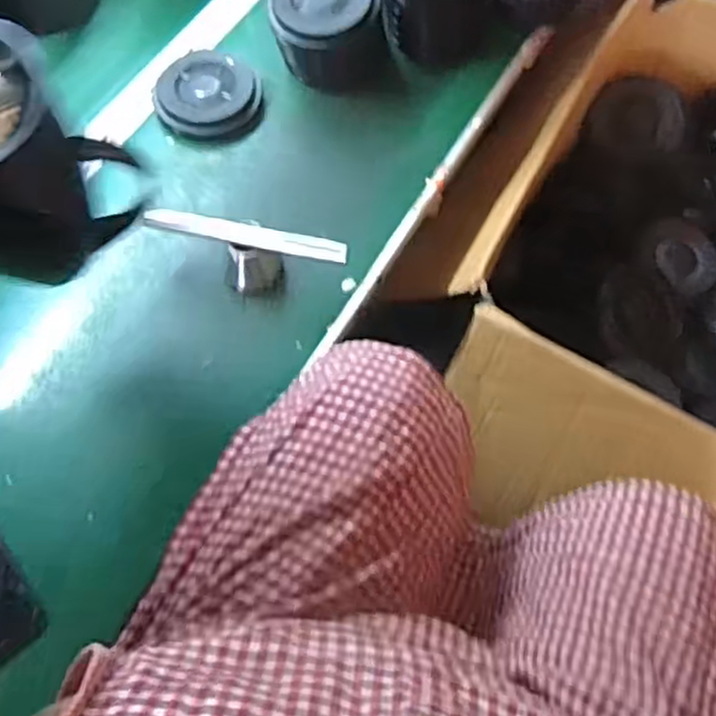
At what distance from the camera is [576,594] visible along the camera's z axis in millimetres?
581

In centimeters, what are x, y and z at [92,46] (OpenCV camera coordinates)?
(-32.3, -37.8, 86.4)

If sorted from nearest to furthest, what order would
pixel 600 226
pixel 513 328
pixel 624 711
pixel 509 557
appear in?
pixel 624 711 < pixel 509 557 < pixel 513 328 < pixel 600 226

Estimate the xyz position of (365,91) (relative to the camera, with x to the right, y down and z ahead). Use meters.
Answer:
(0.009, -0.325, 0.874)

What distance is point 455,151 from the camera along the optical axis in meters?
0.82

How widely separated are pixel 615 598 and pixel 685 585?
0.05 metres

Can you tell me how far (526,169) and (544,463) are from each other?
0.33 m

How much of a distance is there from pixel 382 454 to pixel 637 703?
0.23 metres

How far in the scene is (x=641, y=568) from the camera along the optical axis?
56.6 cm

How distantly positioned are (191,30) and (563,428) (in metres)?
0.65

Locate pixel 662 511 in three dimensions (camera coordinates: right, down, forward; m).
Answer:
(0.232, 0.115, 0.592)

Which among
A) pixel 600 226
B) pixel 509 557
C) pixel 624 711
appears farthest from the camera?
pixel 600 226

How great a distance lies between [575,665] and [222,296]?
444mm

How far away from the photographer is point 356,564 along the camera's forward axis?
0.54m

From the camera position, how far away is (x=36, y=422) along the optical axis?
0.70 meters

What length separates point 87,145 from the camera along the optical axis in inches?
21.05

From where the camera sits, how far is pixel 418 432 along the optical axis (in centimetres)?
59.3

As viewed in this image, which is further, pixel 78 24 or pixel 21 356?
pixel 78 24

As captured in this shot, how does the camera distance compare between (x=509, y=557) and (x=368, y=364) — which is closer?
(x=368, y=364)

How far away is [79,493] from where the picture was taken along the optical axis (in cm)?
66.9

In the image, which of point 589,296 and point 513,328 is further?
point 589,296

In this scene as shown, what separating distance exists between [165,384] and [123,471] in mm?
88

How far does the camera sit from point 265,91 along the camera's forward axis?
2.834 feet
